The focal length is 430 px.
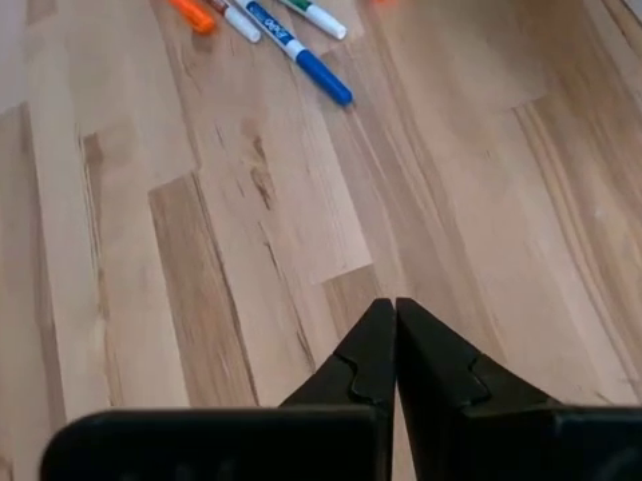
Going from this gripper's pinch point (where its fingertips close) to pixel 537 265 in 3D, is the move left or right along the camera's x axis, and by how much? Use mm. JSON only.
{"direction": "right", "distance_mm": 93}

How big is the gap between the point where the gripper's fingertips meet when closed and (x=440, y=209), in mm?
144

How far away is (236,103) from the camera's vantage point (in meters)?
0.297

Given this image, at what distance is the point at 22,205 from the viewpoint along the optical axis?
33.7 cm

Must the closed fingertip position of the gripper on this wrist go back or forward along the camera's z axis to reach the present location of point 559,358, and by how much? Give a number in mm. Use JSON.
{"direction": "forward", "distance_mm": 97}

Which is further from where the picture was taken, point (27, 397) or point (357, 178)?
point (27, 397)

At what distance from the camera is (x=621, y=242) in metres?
0.207

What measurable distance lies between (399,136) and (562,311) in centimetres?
13.2

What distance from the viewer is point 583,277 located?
0.209m

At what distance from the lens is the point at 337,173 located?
0.863 ft

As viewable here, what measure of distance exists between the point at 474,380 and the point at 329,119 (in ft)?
0.760

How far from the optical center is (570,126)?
0.226 meters

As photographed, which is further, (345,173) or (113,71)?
(113,71)

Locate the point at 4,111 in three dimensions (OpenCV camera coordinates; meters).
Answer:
(-0.252, -0.103, 0.364)

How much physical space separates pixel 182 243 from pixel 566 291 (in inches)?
8.96

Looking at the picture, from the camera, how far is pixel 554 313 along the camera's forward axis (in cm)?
21.0

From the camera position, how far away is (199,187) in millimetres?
291

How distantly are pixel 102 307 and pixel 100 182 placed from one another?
0.293ft

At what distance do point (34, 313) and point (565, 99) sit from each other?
0.366m

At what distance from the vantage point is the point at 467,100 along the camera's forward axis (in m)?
0.247

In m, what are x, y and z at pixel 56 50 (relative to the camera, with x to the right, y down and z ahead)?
(-0.210, -0.152, 0.361)

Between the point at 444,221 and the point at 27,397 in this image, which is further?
the point at 27,397

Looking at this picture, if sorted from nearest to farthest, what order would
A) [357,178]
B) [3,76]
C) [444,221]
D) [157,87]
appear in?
[444,221]
[357,178]
[157,87]
[3,76]

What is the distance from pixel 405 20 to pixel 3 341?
1.138ft

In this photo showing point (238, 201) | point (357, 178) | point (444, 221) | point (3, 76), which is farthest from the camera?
point (3, 76)

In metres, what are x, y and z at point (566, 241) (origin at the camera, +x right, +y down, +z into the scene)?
(0.128, 0.000, 0.215)

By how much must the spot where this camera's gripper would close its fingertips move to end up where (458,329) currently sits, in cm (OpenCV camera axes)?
(5.3, 2.8, 11.5)
